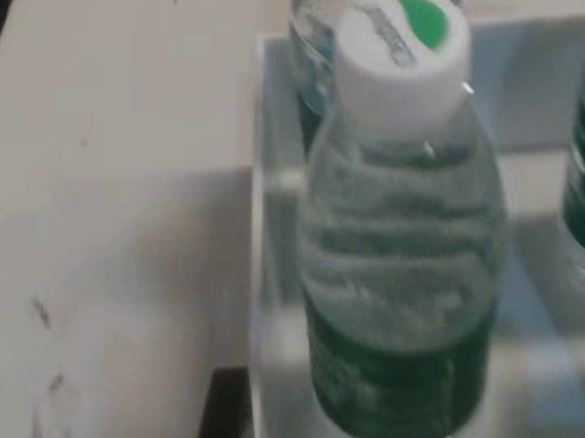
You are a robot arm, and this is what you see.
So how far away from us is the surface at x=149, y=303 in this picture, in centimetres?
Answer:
41.6 centimetres
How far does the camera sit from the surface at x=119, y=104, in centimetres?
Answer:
49.1 centimetres
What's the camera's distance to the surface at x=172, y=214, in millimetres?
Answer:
446 millimetres
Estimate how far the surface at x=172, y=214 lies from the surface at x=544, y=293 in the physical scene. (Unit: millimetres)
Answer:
164 millimetres
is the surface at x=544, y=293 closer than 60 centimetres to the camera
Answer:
yes
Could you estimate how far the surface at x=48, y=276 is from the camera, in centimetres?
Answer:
42.9 centimetres
